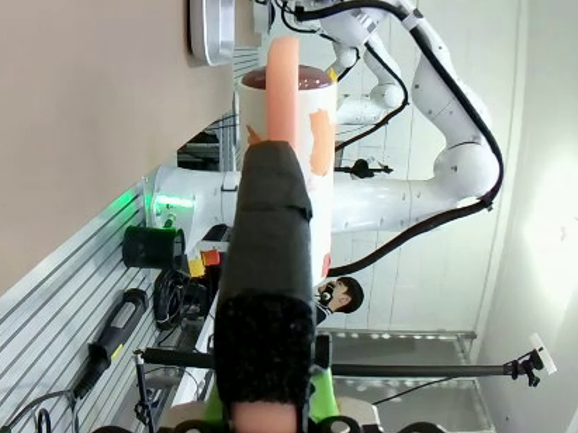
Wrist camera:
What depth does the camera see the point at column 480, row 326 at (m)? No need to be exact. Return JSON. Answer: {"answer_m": 4.31}
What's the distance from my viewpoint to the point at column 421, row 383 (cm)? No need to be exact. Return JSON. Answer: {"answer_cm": 383}
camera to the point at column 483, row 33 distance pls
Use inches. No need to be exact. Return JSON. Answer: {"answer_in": 144}
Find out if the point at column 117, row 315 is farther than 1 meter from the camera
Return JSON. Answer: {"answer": false}
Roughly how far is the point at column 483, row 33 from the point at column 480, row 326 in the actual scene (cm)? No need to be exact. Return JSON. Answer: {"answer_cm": 250}
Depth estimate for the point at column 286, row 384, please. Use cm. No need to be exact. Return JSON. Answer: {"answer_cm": 9}
